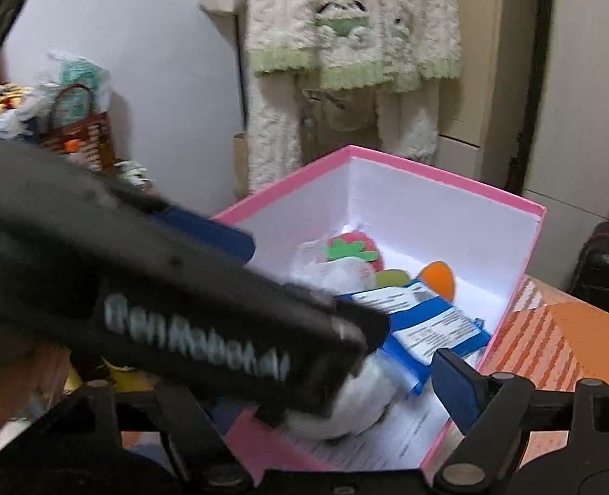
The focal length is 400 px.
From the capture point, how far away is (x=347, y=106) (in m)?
1.272

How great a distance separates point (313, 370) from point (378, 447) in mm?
215

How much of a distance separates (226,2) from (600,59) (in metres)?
1.050

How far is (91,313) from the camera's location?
0.195 feet

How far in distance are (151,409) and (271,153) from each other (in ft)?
2.779

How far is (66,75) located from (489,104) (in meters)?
1.168

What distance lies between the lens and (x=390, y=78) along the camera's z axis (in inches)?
33.84

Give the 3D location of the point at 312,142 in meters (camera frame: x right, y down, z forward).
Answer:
(0.024, -0.382, 1.443)

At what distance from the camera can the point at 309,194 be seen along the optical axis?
0.381 meters

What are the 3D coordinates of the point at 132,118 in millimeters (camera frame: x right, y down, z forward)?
(-563, -419, 1185)

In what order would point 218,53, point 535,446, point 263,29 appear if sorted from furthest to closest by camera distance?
point 218,53
point 263,29
point 535,446

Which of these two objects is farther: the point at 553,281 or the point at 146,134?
the point at 146,134

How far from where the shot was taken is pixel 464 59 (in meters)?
0.992

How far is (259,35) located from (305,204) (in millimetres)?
499

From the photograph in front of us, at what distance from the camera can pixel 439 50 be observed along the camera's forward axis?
2.873 ft

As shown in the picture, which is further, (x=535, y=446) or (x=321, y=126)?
(x=321, y=126)

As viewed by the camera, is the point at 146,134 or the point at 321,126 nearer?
the point at 146,134

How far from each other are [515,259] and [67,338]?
0.368 m

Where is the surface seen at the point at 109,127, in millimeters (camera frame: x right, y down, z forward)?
(-576, -353, 1055)

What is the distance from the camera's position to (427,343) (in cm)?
24.1

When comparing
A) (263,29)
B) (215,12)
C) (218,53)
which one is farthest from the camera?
(218,53)

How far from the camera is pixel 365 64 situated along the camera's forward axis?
31.41 inches

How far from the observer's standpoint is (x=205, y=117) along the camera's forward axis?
1.365 metres
